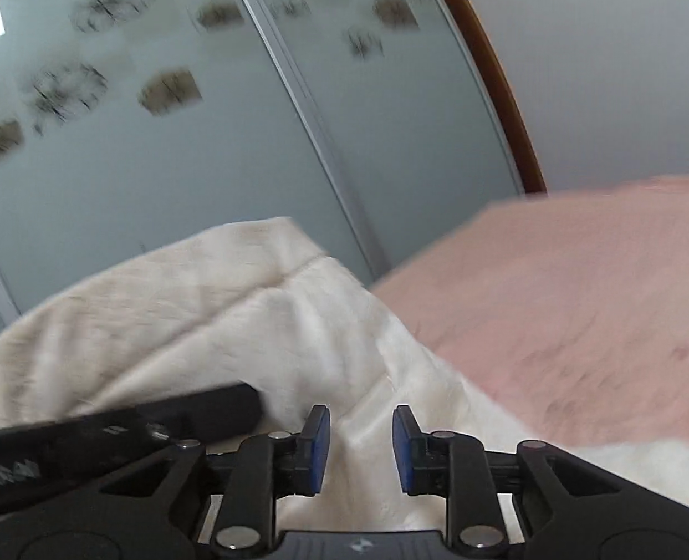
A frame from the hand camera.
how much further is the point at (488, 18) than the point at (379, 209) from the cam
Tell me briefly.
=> Close to 0.213 m.
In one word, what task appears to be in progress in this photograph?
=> Folding
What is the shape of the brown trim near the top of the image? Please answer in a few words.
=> A long, narrow, slightly curved strip
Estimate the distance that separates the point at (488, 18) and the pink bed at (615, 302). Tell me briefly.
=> I get 1.412 m.
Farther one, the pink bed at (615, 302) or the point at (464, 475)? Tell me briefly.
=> The pink bed at (615, 302) lies farther out.
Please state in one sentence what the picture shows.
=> A black two-fingered gripper is positioned before a raised piece of cream fabric, with a pink surface, a pale wall and frosted panels bearing floral and brown motifs behind it.
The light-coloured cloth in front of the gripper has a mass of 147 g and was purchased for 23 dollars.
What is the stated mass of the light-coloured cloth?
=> The stated mass of the cloth is 147 g.
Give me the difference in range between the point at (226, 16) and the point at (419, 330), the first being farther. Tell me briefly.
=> Estimated 0.344 m.
